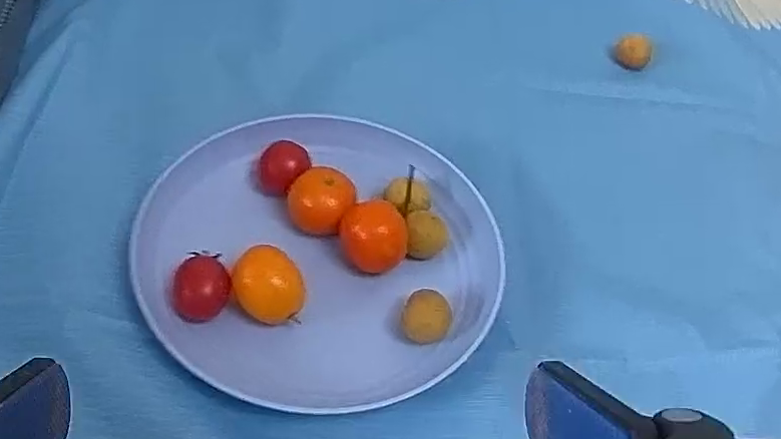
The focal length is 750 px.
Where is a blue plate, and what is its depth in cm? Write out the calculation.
Location: (342, 358)
Edge pixels: (129, 264), (503, 264)
Size in pixels = 503 - 129 = 374 px
True size: about 19.4 cm
Depth = focal length * true size / size in pixels = 750 * 19.4 / 374 = 38.9 cm
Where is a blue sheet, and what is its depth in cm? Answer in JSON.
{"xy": [682, 259], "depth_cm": 40.9}
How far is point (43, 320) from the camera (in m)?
0.36
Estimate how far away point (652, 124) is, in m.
0.48
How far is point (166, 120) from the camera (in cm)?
46.7
